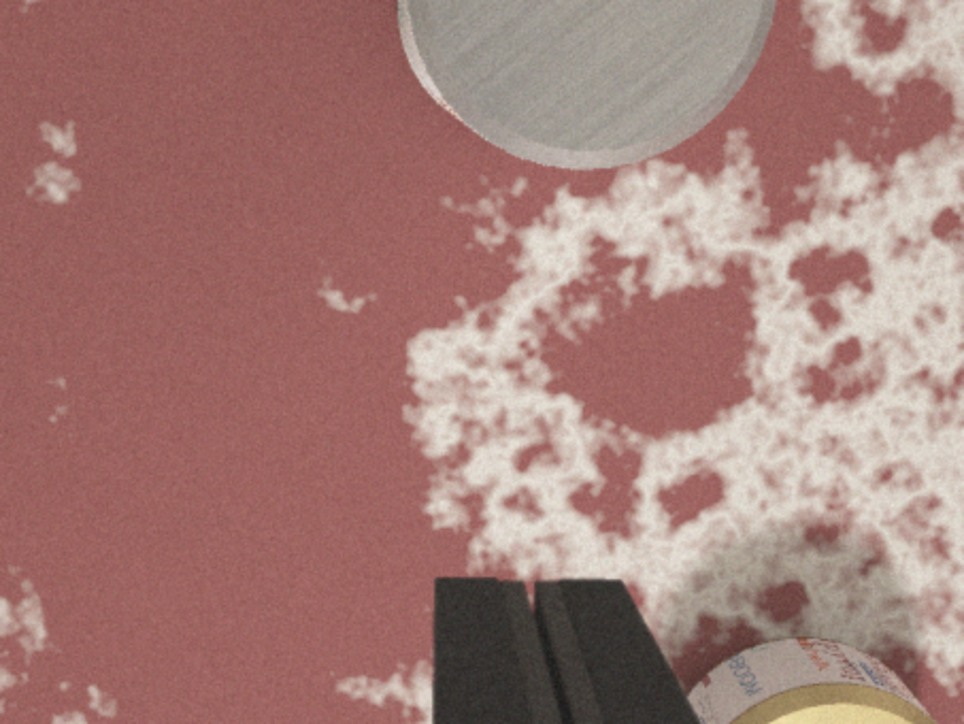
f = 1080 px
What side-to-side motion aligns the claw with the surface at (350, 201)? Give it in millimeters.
25 mm to the left
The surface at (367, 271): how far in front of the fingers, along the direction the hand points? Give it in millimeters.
about 232 mm
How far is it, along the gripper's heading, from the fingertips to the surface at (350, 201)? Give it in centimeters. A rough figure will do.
about 23 cm
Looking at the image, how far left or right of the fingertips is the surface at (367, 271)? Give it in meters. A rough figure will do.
0.02 m to the left
